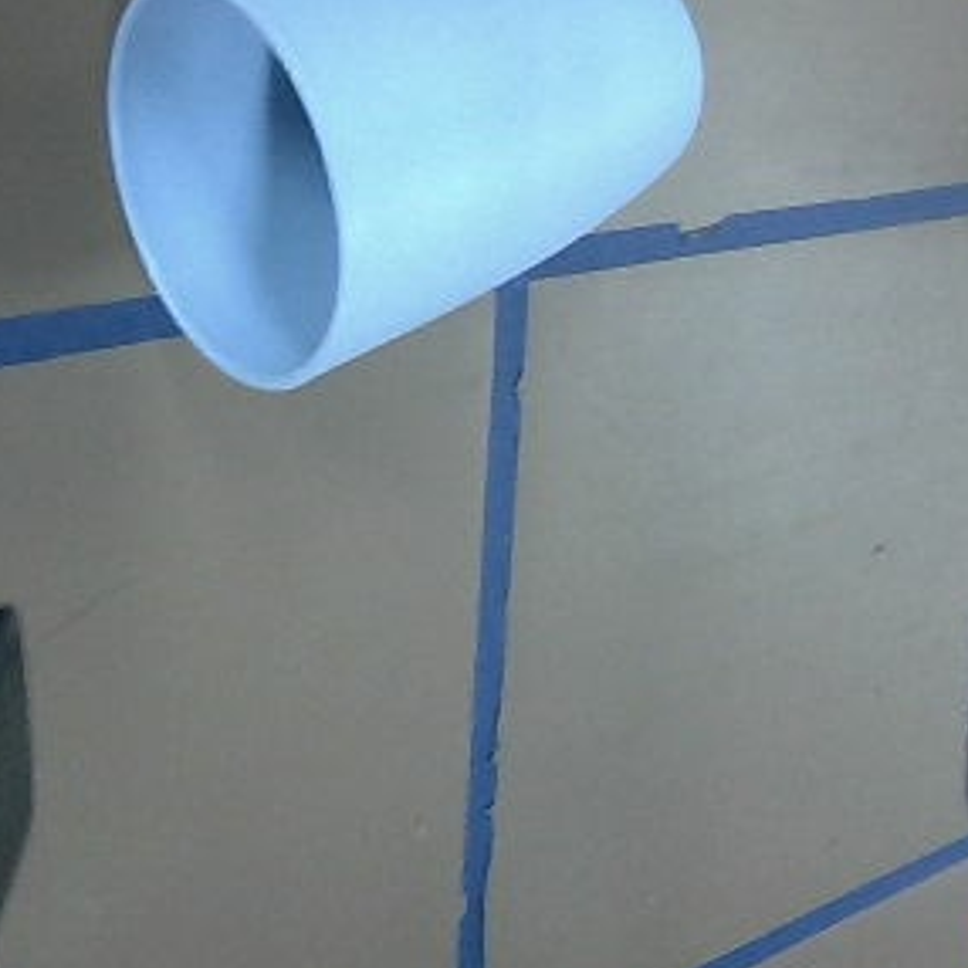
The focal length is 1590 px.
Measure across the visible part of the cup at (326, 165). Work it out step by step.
True size ≈ 12.0 cm
Edge pixels: (122, 196), (697, 109)
Apparent size = sqrt((697 - 122)^2 + (196 - 109)^2) = 582 px
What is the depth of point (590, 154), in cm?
31.0
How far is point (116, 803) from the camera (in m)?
0.359
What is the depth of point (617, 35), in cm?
31.4
